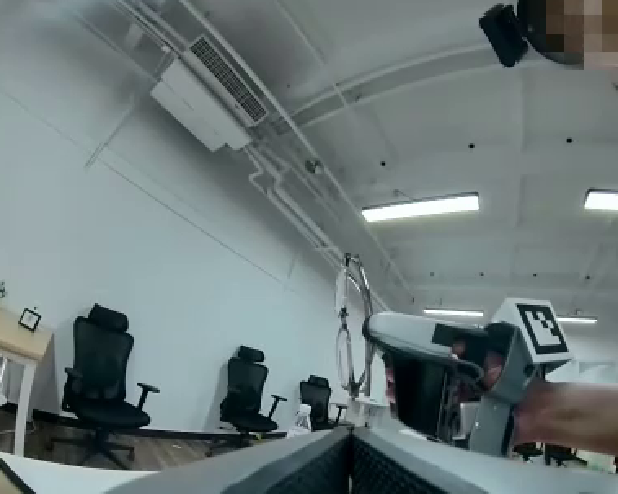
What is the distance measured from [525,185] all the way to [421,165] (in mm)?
1287

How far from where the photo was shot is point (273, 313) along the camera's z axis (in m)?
3.064

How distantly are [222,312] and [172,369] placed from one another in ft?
2.574

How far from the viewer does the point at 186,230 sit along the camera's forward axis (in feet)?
7.796

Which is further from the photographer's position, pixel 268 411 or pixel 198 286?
pixel 268 411

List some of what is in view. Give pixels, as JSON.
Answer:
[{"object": "glasses", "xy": [348, 317]}]

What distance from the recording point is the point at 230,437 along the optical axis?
2217 mm

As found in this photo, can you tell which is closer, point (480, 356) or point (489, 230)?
point (480, 356)

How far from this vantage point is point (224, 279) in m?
2.642

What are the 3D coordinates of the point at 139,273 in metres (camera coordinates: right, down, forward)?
(-1.500, 0.170, 2.008)

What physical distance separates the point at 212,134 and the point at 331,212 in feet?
6.201

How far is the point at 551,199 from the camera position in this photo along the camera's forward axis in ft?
7.254

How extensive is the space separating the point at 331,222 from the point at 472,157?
1.984 meters

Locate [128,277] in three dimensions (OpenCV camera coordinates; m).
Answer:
(-1.568, 0.199, 1.929)

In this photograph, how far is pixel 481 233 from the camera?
3239 millimetres

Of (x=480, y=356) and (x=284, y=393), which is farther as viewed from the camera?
(x=284, y=393)

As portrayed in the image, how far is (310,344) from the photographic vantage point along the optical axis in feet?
11.387

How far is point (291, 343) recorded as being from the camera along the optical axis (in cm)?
321.7
